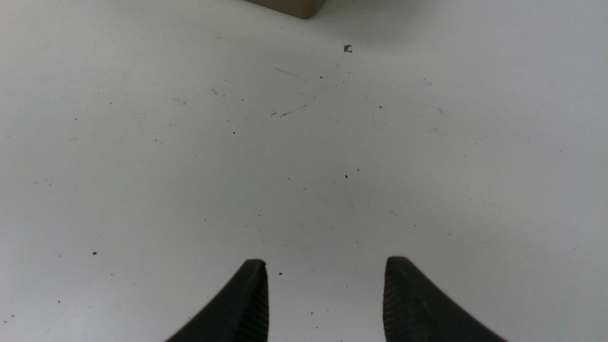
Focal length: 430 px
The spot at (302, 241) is 0.0 centimeters above the work surface.
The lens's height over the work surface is 27.4 centimeters.
